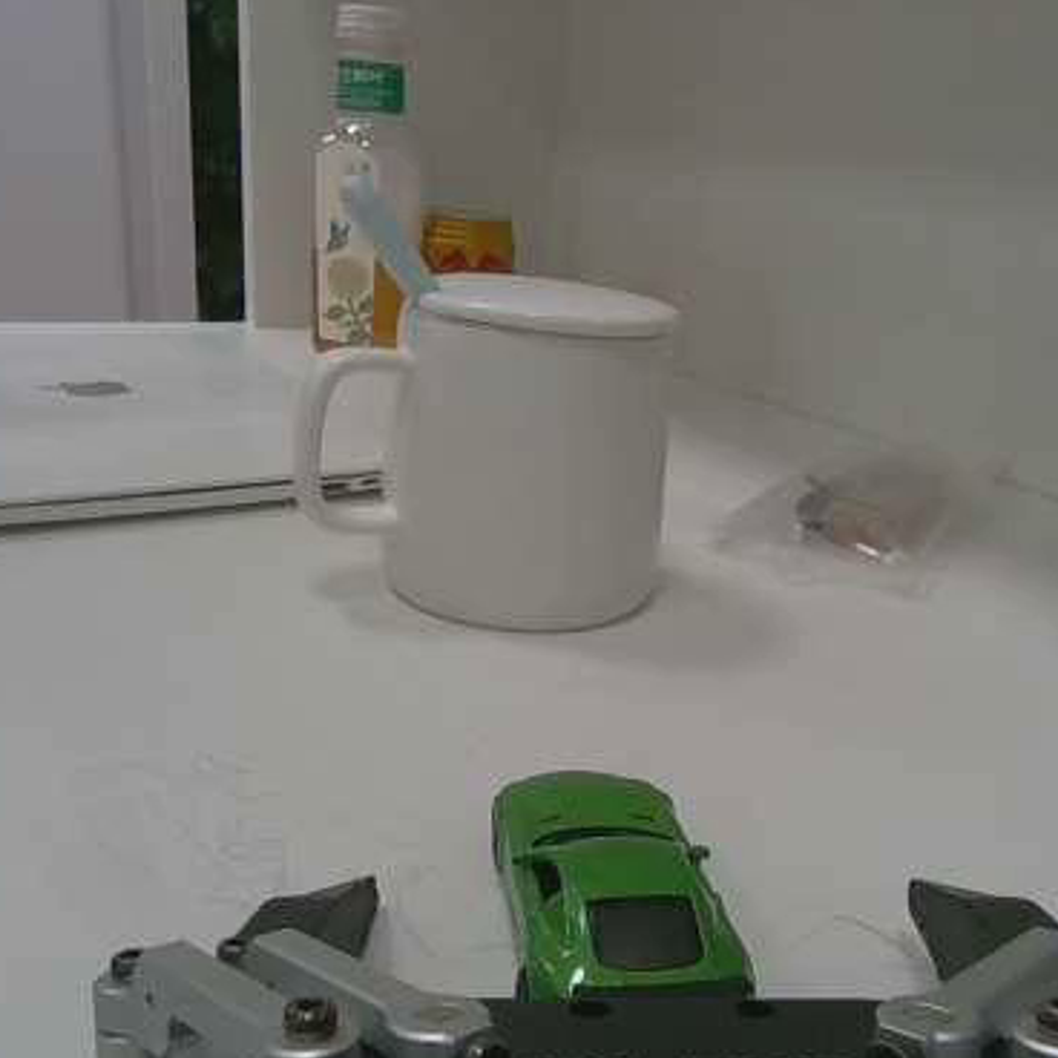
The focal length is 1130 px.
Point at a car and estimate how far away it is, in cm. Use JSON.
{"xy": [610, 878], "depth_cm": 19.8}
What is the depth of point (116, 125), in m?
2.201
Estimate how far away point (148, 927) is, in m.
0.208
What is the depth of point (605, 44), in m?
0.809
